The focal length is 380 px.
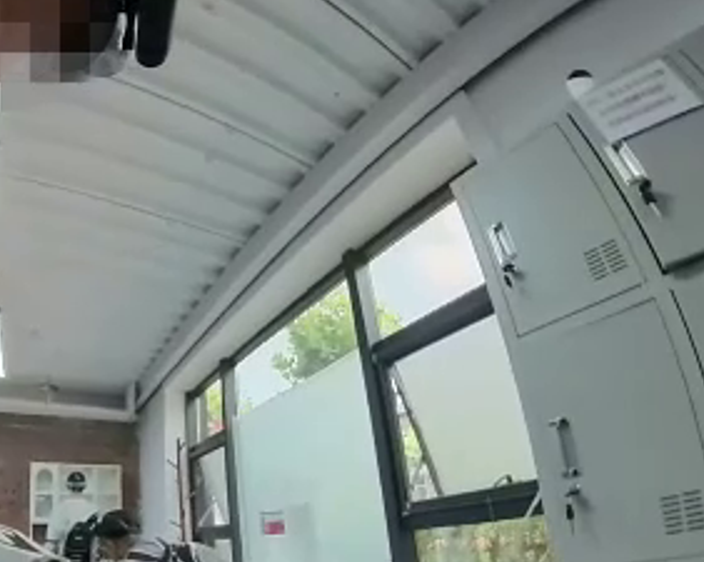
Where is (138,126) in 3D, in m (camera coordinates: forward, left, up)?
(1.784, 1.031, 0.827)

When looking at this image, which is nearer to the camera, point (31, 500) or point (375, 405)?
point (375, 405)

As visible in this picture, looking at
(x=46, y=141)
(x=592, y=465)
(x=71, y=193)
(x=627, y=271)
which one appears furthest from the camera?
(x=71, y=193)

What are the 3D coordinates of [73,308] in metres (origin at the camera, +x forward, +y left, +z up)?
(2.731, 2.289, -0.094)

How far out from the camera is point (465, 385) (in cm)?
167.8

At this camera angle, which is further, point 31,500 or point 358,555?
point 31,500

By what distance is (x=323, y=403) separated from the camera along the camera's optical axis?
2281 millimetres

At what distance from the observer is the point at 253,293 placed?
268.4 centimetres

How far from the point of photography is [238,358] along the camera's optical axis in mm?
3269

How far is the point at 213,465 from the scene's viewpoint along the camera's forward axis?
313.7cm

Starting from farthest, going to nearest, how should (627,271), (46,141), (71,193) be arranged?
(71,193) > (46,141) > (627,271)

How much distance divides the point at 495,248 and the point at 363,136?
1.342m

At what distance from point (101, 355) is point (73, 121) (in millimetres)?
2656

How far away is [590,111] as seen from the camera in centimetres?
75.5

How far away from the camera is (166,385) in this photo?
3.691 m

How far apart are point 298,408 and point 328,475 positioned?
0.545m

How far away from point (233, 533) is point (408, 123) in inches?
124.44

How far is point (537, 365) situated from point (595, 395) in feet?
0.418

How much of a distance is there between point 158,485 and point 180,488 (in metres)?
0.302

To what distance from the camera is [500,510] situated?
4.263 feet

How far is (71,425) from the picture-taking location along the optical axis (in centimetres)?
353.2

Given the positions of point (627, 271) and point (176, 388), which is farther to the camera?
point (176, 388)

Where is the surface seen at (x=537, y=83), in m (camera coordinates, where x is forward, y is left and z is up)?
(1.511, -0.751, 0.851)
